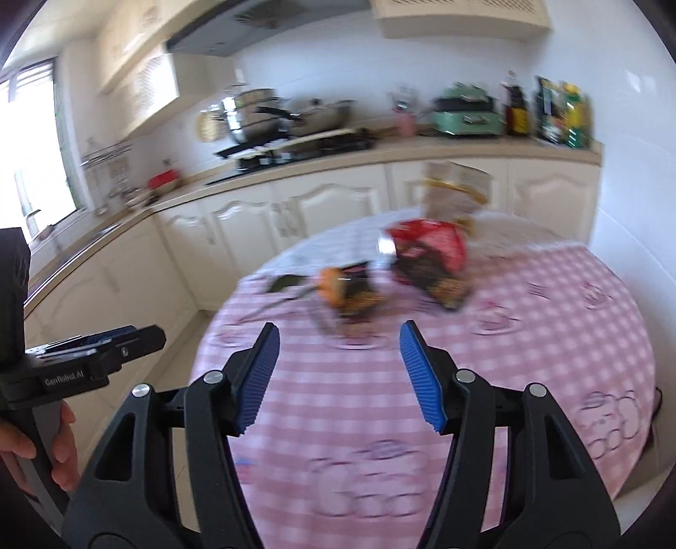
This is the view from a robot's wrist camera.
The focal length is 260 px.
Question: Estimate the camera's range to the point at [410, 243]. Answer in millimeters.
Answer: Maybe 303 mm.

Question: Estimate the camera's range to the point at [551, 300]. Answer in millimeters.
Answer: Maybe 226 mm.

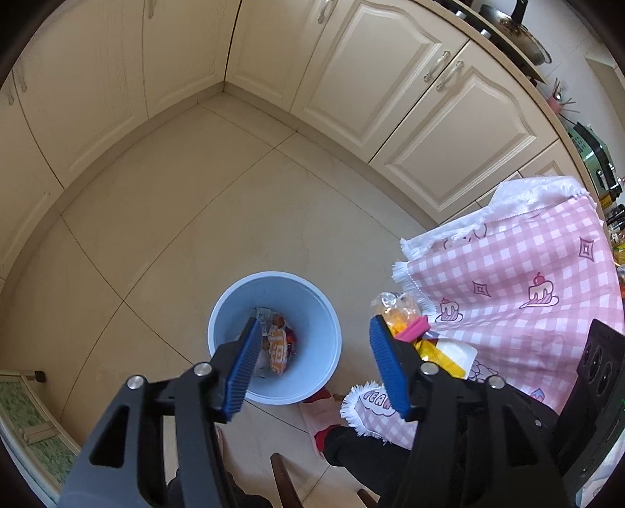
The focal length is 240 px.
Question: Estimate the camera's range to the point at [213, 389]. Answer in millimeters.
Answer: Maybe 68 mm.

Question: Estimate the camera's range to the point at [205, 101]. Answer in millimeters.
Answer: Maybe 878 mm.

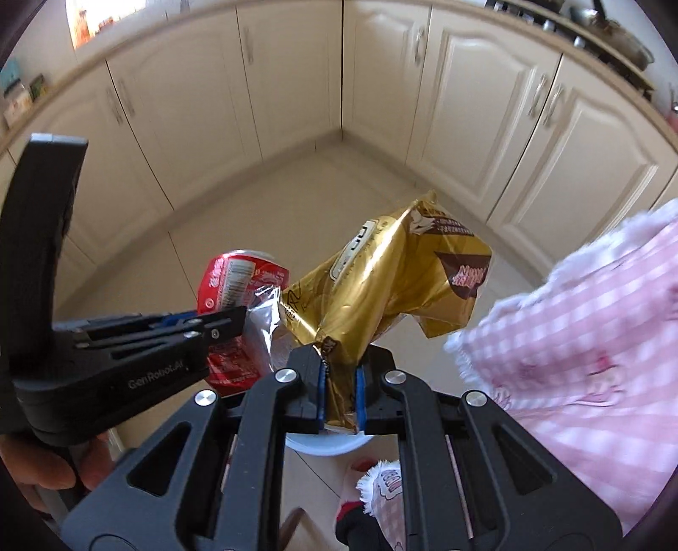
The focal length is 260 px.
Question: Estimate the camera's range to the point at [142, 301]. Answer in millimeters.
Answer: Maybe 751 mm.

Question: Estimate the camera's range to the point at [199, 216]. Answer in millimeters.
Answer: Maybe 970 mm.

